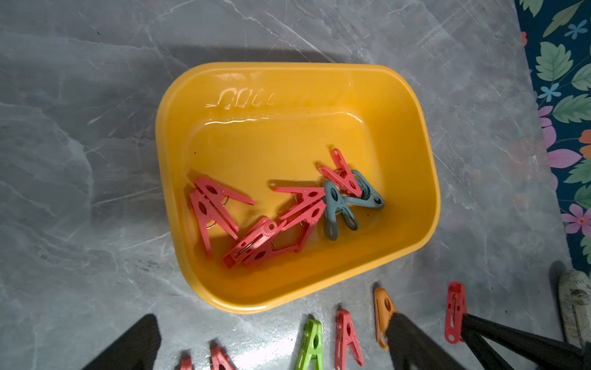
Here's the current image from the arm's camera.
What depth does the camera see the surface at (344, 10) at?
The camera is 32.0 cm from the surface at (344, 10).
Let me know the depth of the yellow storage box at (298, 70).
It's 18.9 cm away.
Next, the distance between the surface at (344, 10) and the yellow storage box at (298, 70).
Around 19.3 cm, point to point.
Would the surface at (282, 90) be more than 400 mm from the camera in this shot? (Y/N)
N.
